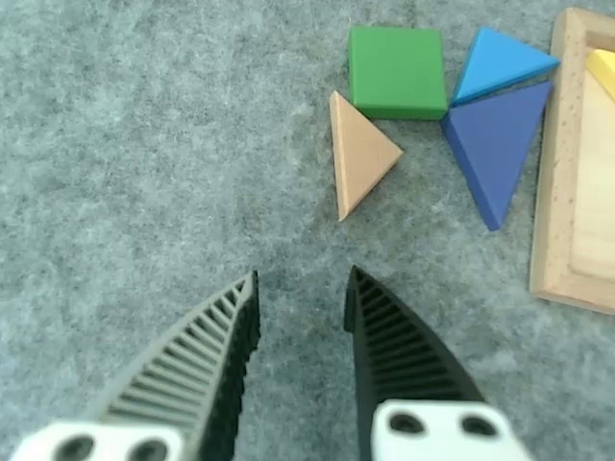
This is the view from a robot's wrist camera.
(1) For this image, determine the depth of pixel (7,427). Reply in plain English.
Solution: The camera is separated from pixel (7,427) by 5.1in.
(2) For this image, determine the depth of the tan triangle near (361,162). Reply in plain English.
Solution: The camera is separated from the tan triangle near (361,162) by 6.0in.
(3) For this image, determine the depth of pixel (567,350). Reply in plain English.
Solution: The camera is separated from pixel (567,350) by 6.1in.
(4) For this image, determine the depth of pixel (545,199). Reply in plain English.
Solution: The camera is separated from pixel (545,199) by 6.4in.
(5) For this image, determine the depth of pixel (233,360). Reply in plain English.
Solution: The camera is separated from pixel (233,360) by 3.8in.
(6) For this image, determine the depth of pixel (188,276). Reply in plain English.
Solution: The camera is separated from pixel (188,276) by 5.8in.
(7) Depth of pixel (594,82) from the viewer? Reply in plain English.
Solution: Pixel (594,82) sits 7.0in from the camera.
